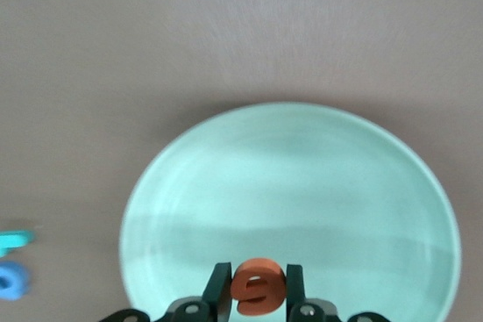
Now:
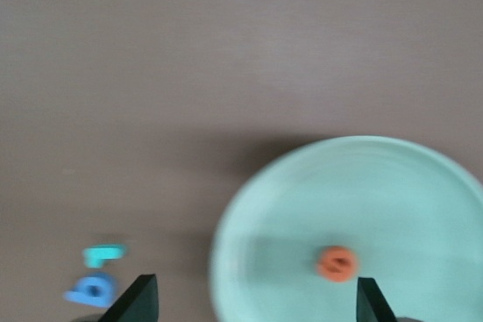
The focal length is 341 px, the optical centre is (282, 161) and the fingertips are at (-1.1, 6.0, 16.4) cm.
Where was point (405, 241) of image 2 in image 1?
[341, 220]
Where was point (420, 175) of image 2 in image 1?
[358, 148]
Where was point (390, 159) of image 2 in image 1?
[323, 129]
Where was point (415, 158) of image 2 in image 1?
[350, 129]
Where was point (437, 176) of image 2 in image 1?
[377, 150]
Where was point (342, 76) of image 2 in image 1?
[265, 31]
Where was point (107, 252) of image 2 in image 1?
[10, 240]
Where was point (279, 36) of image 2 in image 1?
out of view
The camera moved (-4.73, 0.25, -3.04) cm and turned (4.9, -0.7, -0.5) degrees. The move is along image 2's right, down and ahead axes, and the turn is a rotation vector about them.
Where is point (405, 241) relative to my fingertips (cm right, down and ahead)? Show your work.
Match in image 1: (341, 220)
Lens distortion: small
Corrected for the turn = (341, 220) rotated by (-4.9, 0.7, 0.5) degrees = (346, 251)
Shift in x = 346 − 405 = -59 px
Pixels from centre = 346 − 282 = 64 px
Depth = (focal length × move right − pixels from centre × move ahead) / shift = (341 × (-4.73) − 64 × (-3.04)) / (-59) = (-1612.93 − (-194.56)) / (-59) = -1418.37 / (-59) = 24.0 cm
Right of the camera = (x − centre x) × depth / focal length = (405 − 282) × 24.0 / 341 = 8.7 cm
Down from the camera = (y − centre y) × depth / focal length = (241 − 161) × 24.0 / 341 = 5.6 cm
From the fingertips = (right, down, depth) − fingertips = (8.7, 5.6, 24.0) − (-1.1, 6.0, 16.4) = (9.8, -0.4, 7.6) cm
If I closed now, would that point be between the fingertips? no
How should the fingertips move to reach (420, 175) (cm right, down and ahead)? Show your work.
Match in image 1: (358, 148)
Lens distortion: small
Corrected for the turn = (358, 148) rotated by (-4.9, 0.7, 0.5) degrees = (362, 178)
Shift in x = 362 − 420 = -58 px
Pixels from centre = 362 − 282 = 80 px
Depth = (focal length × move right − pixels from centre × move ahead) / shift = (341 × (-4.73) − 80 × (-3.04)) / (-58) = (-1612.93 − (-243.2)) / (-58) = -1369.73 / (-58) = 23.6 cm
Right of the camera = (x − centre x) × depth / focal length = (420 − 282) × 23.6 / 341 = 9.6 cm
Down from the camera = (y − centre y) × depth / focal length = (175 − 161) × 23.6 / 341 = 1.0 cm
From the fingertips = (right, down, depth) − fingertips = (9.6, 1.0, 23.6) − (-1.1, 6.0, 16.4) = (10.7, -5.0, 7.2) cm
If I closed now, would that point be between the fingertips? no
